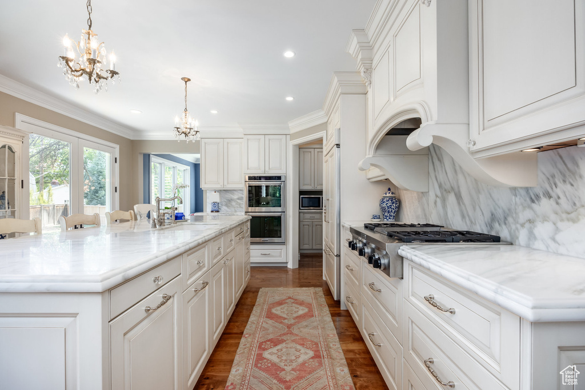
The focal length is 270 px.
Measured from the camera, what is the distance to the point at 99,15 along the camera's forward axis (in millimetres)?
1954

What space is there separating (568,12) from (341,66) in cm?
218

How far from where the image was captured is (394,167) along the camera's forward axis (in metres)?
2.20

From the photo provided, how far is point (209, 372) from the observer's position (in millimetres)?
1797

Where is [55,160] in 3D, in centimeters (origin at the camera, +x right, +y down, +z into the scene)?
(-339, -50, 388)

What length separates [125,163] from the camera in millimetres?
5398

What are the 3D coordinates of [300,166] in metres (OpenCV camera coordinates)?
(0.18, -0.61, 5.81)

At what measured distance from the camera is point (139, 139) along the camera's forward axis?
18.4 feet

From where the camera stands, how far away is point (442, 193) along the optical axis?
6.60 ft

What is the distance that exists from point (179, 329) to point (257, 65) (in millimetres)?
2442

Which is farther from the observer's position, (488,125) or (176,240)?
(176,240)

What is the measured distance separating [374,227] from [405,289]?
766 mm

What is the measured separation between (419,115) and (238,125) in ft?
13.9

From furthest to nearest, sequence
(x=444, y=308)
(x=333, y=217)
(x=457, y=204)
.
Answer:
(x=333, y=217) > (x=457, y=204) > (x=444, y=308)

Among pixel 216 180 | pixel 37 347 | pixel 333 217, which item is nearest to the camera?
pixel 37 347

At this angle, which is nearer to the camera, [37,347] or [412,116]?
[37,347]

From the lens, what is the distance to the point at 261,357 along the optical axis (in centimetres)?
198

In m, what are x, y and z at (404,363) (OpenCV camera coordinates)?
(0.54, 0.82, 1.31)

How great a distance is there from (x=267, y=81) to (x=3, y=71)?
9.28 ft

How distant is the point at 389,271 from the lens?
54.3 inches

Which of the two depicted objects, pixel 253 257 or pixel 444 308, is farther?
pixel 253 257

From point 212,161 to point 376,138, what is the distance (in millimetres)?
3864

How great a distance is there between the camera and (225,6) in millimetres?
1898
